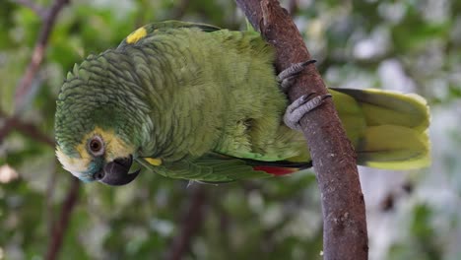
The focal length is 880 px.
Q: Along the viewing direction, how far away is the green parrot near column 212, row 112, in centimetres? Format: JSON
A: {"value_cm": 68.0}
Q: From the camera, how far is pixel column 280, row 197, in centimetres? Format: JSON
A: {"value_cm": 100.1}
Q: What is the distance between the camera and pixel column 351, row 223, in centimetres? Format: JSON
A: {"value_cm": 51.4}
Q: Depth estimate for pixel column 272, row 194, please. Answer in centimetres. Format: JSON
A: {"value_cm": 100.3}
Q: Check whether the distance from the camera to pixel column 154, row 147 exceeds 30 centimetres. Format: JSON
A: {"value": true}
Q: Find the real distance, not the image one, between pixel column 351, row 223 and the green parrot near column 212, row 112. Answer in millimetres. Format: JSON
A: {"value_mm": 199}
